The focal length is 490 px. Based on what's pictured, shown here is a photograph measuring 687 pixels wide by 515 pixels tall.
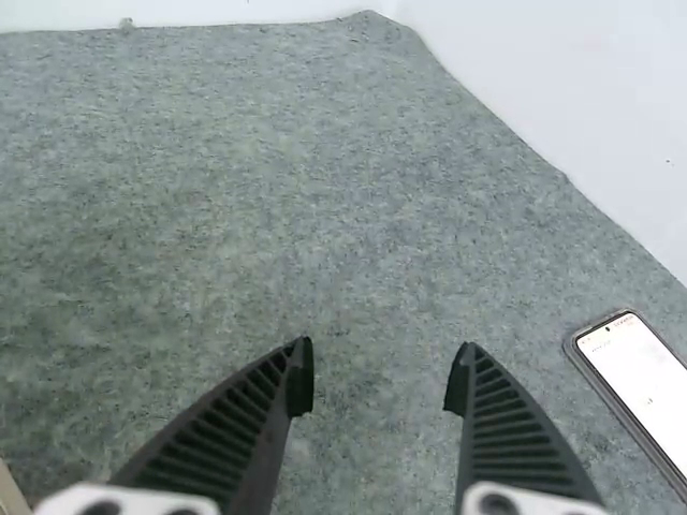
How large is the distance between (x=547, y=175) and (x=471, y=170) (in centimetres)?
6.9

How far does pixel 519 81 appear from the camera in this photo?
17.24 inches

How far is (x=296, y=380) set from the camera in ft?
0.39

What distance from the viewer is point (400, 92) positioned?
0.39 m

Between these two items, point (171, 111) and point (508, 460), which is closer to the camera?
point (508, 460)

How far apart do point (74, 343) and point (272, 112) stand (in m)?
0.20

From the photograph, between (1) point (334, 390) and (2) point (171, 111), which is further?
(2) point (171, 111)

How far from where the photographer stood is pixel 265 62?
378mm

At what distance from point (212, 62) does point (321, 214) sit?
6.53 inches

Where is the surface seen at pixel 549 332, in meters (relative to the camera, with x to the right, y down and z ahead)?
(0.120, 0.042, 0.279)

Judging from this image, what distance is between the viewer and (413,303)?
0.861 feet

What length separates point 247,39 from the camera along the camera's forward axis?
1.291 ft

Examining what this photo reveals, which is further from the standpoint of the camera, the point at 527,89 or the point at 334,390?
the point at 527,89

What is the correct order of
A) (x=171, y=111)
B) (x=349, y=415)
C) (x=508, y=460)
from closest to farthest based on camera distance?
(x=508, y=460) < (x=349, y=415) < (x=171, y=111)

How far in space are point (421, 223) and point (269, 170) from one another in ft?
0.33

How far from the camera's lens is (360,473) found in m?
0.20

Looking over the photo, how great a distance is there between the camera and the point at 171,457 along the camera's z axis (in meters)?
0.08

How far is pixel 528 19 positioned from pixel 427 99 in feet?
0.38

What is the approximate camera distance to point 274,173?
303mm

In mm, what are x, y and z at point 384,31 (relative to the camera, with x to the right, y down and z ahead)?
(42, -205, 442)

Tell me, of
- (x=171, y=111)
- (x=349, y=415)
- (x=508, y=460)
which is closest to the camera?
(x=508, y=460)

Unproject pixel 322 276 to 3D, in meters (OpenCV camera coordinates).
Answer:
(-0.009, 0.010, 0.261)

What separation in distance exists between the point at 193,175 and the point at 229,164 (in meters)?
0.02
